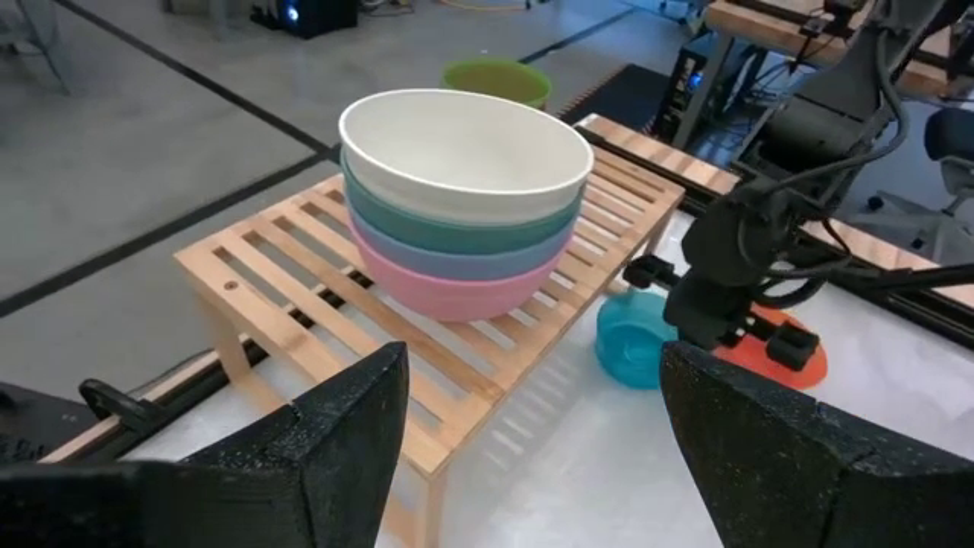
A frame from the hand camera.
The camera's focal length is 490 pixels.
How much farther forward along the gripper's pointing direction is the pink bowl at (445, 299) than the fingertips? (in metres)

0.174m

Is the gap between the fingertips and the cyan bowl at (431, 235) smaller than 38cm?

yes

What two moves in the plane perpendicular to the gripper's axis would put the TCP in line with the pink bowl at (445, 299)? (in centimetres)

left: 3.8cm, down: 5.5cm

